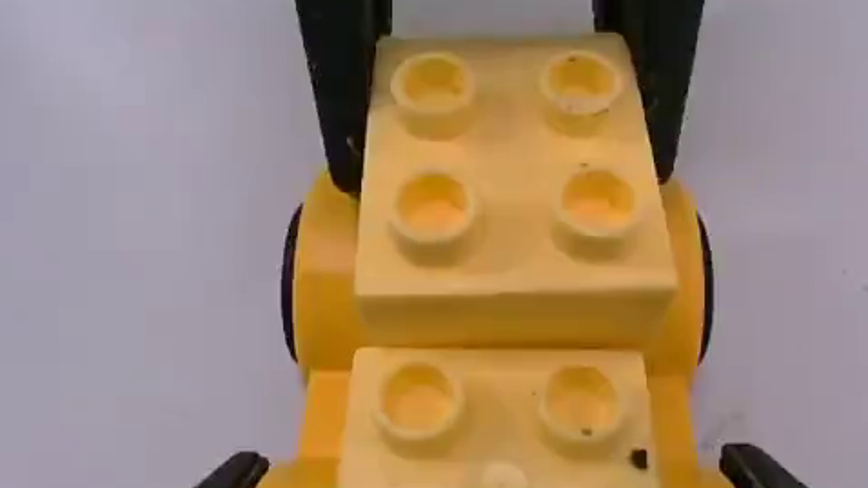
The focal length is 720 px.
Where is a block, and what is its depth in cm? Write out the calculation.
Pixel: (512, 231)
Edges: (364, 191), (658, 191)
Apparent span = 658 − 364 = 294 px
Real span ≈ 3.3 cm
Distance from the camera = focal length × real span / apparent span = 720 × 3.3 / 294 = 8.1 cm
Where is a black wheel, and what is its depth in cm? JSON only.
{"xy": [295, 225], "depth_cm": 10.5}
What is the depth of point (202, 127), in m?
0.15
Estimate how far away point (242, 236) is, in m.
0.14
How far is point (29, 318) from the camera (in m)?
0.13
